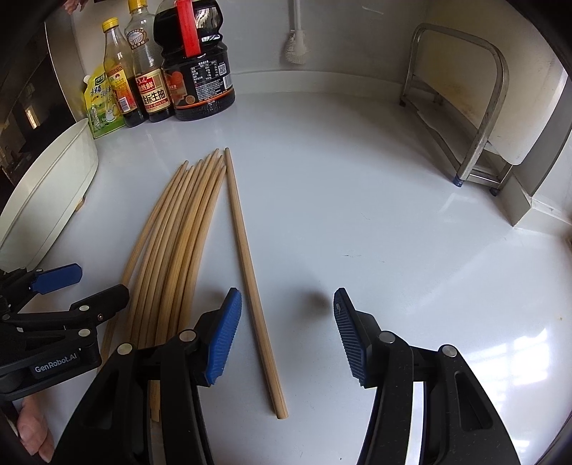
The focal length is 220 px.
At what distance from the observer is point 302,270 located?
0.140 meters

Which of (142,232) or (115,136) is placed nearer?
(142,232)

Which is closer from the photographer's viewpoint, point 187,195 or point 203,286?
point 203,286

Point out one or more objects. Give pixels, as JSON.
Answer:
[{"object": "metal rack", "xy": [475, 107]}, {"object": "white brush", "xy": [296, 43]}]

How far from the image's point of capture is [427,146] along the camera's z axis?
221mm

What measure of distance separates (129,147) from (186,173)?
177mm

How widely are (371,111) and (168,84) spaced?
306mm

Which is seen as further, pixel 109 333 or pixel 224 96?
pixel 224 96

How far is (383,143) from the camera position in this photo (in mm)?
218

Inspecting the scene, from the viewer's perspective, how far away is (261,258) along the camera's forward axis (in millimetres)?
146

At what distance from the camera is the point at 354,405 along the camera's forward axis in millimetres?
94

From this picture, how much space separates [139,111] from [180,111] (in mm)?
125

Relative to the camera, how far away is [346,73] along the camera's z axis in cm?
27.5

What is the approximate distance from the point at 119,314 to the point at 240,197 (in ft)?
0.449

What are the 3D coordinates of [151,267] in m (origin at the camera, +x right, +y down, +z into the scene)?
(-0.102, 0.018, 0.140)

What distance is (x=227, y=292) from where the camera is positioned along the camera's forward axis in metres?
0.134

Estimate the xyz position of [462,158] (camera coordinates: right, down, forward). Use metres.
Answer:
(0.195, -0.095, 0.174)

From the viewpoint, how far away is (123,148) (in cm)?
25.8
